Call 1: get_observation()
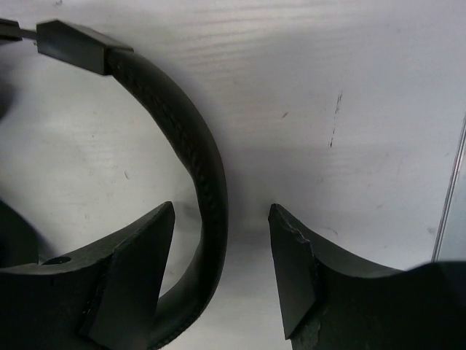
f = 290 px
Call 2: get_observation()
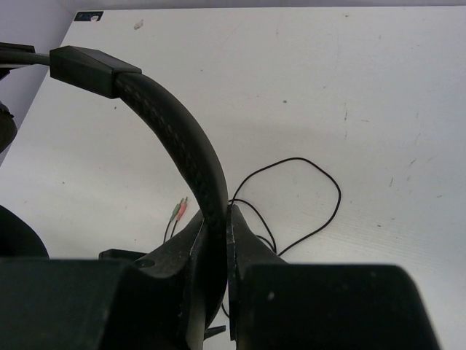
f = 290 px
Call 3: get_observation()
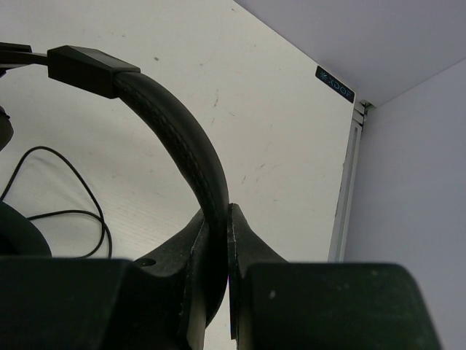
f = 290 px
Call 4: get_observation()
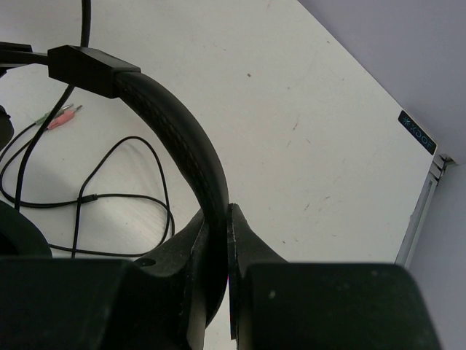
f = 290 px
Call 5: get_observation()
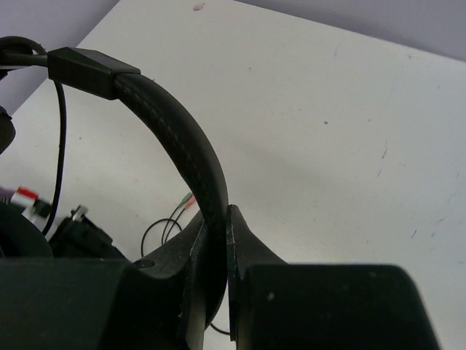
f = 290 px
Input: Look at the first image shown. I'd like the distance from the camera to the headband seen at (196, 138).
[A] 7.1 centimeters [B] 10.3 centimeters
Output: B
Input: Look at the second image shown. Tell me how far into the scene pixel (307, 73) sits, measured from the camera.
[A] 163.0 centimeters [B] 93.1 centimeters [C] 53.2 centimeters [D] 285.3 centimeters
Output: C
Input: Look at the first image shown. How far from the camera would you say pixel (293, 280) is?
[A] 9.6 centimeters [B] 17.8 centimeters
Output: A
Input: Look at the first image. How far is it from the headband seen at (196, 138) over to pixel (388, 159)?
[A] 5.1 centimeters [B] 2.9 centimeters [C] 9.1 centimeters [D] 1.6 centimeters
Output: C
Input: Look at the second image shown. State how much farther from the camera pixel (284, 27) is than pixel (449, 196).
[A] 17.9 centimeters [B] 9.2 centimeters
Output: A
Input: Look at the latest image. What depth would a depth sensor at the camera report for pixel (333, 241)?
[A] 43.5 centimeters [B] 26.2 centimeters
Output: A
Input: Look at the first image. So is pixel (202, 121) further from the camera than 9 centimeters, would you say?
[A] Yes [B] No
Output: A
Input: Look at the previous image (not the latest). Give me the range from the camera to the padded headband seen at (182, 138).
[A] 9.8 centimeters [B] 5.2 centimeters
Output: A
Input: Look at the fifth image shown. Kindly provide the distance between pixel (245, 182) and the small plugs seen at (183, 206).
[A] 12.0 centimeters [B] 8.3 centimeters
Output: A
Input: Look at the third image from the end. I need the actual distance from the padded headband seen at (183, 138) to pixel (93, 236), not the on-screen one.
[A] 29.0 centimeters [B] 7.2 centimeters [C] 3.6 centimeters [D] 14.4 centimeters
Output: A
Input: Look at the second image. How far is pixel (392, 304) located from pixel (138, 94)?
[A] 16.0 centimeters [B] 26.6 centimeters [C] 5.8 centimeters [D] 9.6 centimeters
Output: D
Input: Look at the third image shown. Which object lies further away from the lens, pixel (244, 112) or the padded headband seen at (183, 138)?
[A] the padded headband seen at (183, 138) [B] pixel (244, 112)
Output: B
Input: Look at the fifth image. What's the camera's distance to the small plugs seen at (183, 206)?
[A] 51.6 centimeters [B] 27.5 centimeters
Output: A
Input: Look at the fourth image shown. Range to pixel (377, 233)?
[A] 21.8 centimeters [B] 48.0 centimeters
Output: B
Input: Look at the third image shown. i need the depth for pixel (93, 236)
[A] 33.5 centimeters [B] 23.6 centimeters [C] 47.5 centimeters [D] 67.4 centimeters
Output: A
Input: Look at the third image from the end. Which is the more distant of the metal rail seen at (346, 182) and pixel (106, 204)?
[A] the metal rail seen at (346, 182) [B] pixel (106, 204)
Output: A
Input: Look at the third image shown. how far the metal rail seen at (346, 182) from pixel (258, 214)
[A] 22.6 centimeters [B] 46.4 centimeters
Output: A
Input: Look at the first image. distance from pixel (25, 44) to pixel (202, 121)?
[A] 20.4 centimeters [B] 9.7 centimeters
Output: B
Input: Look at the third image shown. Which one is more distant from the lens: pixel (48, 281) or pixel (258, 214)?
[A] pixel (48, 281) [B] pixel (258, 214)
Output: B
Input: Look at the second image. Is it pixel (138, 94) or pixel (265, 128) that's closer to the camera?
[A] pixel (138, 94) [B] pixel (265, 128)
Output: A
